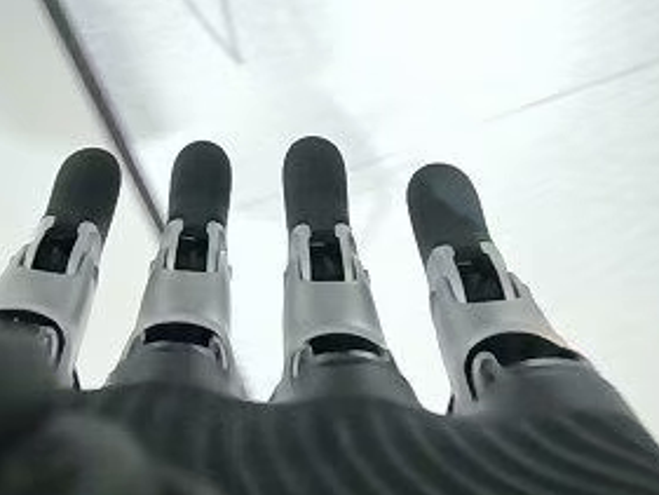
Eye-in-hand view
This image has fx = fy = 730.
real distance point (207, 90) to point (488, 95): 21.6 cm.
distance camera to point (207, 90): 57.0 cm.
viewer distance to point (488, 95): 57.8 cm.
